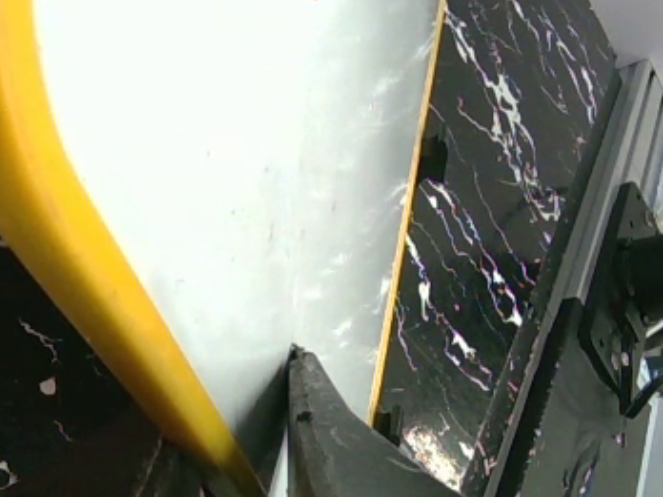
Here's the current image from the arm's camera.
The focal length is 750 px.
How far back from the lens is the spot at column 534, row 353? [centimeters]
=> about 47.5cm
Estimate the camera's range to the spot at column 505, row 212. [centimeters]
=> about 49.1cm
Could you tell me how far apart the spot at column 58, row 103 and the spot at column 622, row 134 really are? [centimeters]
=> about 66.2cm
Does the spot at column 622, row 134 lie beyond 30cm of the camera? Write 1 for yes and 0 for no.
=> 1
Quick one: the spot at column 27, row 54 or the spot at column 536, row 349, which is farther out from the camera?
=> the spot at column 536, row 349
